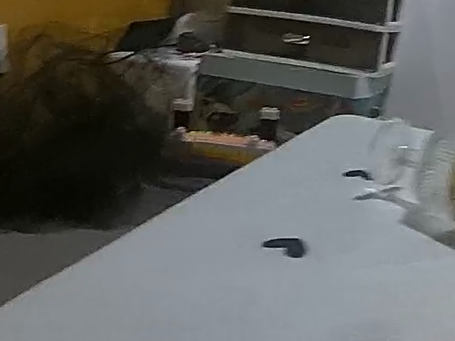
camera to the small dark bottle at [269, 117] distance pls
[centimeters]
Roughly 112.5 cm.

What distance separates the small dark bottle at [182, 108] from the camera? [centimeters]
Roughly 115.7 cm.

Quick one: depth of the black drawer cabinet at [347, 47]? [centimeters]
Roughly 113.4 cm.

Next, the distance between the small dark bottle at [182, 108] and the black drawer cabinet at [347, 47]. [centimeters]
Roughly 34.2 cm.

